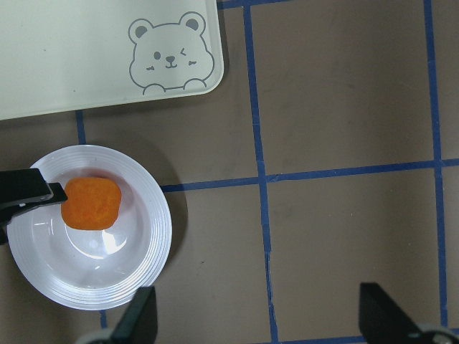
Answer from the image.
To put the tray located at (75, 55) dead centre, is aiming the camera a bit more to the left the correct fix?
Answer: Yes
Is the white round plate located at (84, 269) neither left of the centre nor in the exact middle of the photo?
Answer: No
